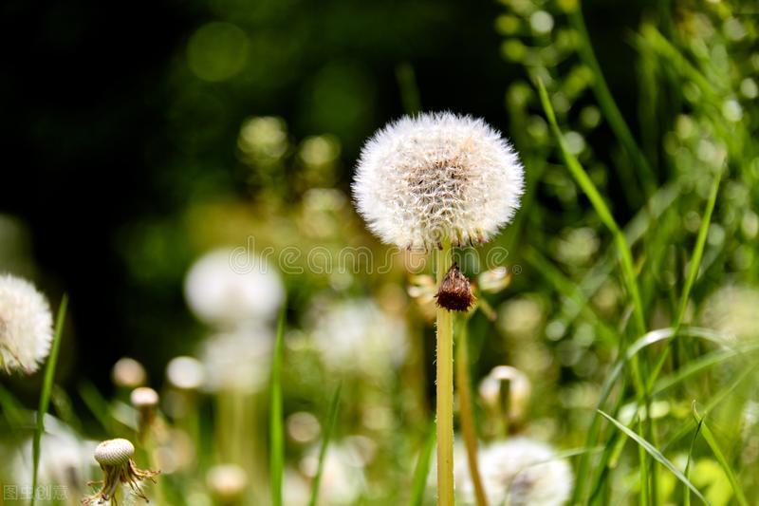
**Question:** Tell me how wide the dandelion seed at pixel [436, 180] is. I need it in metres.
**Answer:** around 0.047 m

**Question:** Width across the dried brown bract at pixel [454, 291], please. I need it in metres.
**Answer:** around 0.009 m

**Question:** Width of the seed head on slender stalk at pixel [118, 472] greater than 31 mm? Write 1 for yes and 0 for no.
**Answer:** 0

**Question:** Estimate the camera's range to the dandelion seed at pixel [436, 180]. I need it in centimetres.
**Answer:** around 34.9 cm

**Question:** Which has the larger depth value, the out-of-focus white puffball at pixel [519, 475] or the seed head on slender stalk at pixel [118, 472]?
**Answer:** the out-of-focus white puffball

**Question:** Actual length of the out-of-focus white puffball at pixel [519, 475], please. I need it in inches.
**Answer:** around 1.6 in

